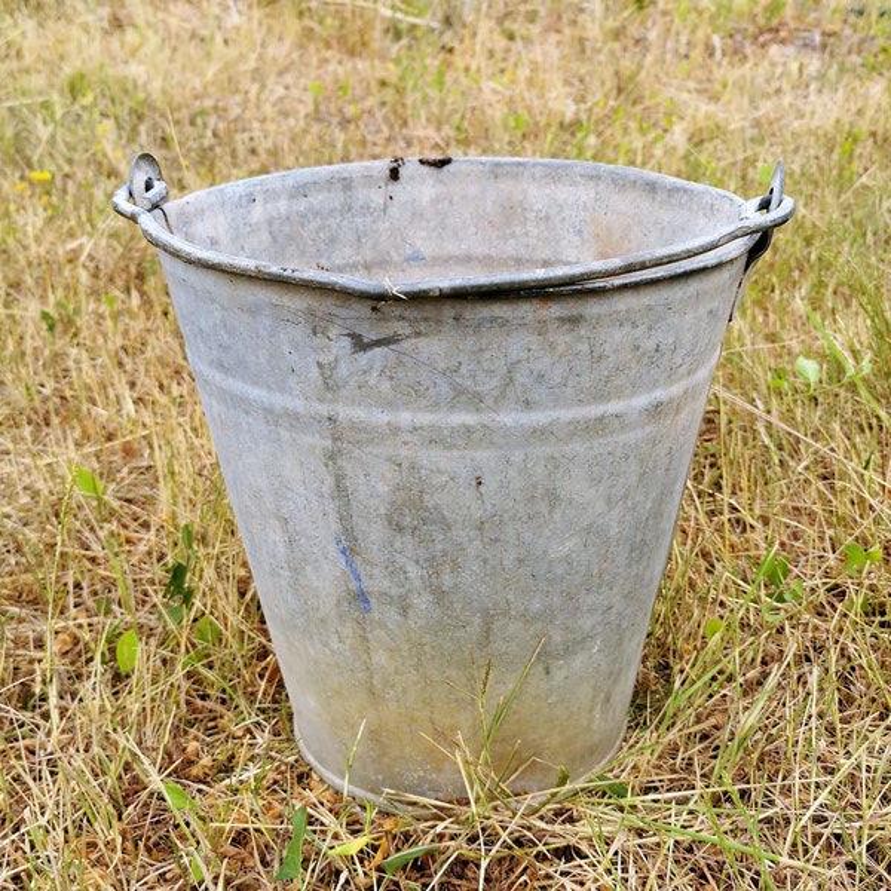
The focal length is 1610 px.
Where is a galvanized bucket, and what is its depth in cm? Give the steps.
Position in the image: (453, 440)
Opposite edges: (447, 161), (459, 796)
Size in pixels = √((459 − 447)² + (796 − 161)²) = 635 px
Physical size ≈ 32.5 cm
Distance from the camera = focal length × physical size / size in pixels = 1610 × 32.5 / 635 = 82.4 cm
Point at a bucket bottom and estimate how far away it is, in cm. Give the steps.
Position in the image: (431, 798)
Opposite edges: (327, 783), (615, 753)
Size in pixels = √((615 − 327)² + (783 − 753)²) = 290 px
Physical size ≈ 16.4 cm
Distance from the camera = focal length × physical size / size in pixels = 1610 × 16.4 / 290 = 91.0 cm
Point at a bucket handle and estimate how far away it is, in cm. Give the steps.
Position in the image: (498, 282)
Opposite edges: (118, 211), (759, 253)
Size in pixels = √((759 − 118)² + (253 − 211)²) = 642 px
Physical size ≈ 29.7 cm
Distance from the camera = focal length × physical size / size in pixels = 1610 × 29.7 / 642 = 74.5 cm
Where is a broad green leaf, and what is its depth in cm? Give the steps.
Position in the image: (293, 850)
Opposite edges: (287, 881), (302, 808)
Size in pixels = √((302 − 287)² + (881 − 808)²) = 75 px
Physical size ≈ 3.8 cm
Distance from the camera = focal length × physical size / size in pixels = 1610 × 3.8 / 75 = 81.6 cm
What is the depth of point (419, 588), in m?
0.822
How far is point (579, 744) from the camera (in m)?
0.918
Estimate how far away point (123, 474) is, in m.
1.204
